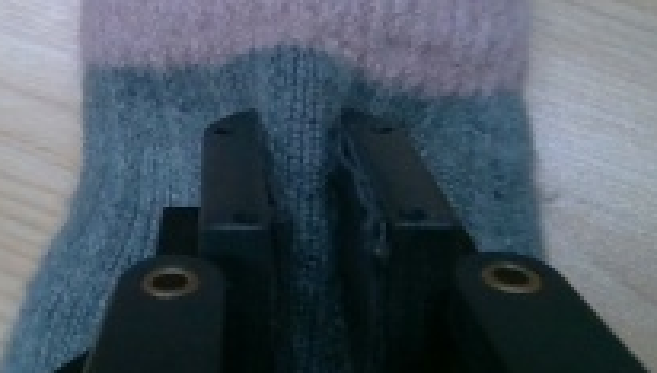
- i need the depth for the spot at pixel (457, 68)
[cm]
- 11.2 cm.
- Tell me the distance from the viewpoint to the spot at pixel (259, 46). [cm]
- 11.0 cm.
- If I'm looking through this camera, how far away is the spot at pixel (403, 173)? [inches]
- 3.4 in.
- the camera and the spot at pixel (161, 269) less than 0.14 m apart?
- Yes.
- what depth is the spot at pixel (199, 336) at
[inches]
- 2.4 in.
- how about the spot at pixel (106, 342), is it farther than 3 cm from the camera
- Yes.
